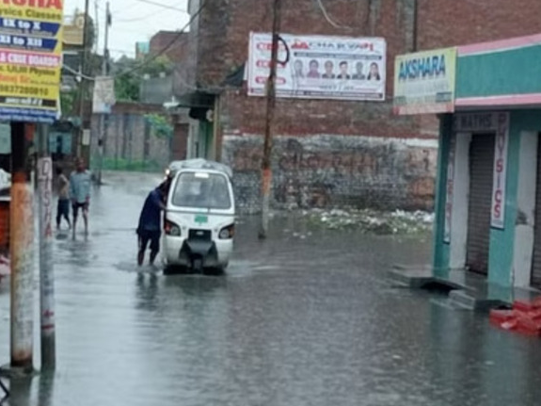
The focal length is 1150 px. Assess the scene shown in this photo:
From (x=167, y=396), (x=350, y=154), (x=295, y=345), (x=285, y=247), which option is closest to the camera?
(x=167, y=396)

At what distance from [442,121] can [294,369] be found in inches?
444

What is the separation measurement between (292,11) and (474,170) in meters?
20.8

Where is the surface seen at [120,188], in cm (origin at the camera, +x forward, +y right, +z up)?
(5569, -727, 68)

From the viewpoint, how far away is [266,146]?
3231 centimetres

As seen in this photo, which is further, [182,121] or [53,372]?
[182,121]

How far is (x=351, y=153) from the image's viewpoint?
40.6 metres

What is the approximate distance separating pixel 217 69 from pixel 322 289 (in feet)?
74.1

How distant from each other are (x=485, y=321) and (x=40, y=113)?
27.7 ft

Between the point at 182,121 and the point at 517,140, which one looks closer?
the point at 517,140

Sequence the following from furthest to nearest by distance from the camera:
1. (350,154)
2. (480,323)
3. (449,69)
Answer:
(350,154)
(449,69)
(480,323)

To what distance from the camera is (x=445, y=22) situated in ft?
140

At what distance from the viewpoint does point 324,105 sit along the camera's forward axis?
134 ft

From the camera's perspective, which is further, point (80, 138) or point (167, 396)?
point (80, 138)

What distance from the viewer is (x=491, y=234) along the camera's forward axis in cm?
1987

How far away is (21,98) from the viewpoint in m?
10.4

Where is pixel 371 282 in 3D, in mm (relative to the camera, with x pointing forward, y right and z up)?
(21167, 1838, -1444)

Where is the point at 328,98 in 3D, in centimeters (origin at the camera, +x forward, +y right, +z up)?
(4084, 207, 370)

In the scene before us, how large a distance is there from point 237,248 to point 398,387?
53.1 feet

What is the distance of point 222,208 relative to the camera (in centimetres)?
2141

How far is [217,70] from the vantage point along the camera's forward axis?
1625 inches

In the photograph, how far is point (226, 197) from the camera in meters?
21.9

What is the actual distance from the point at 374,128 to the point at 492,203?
21.0m
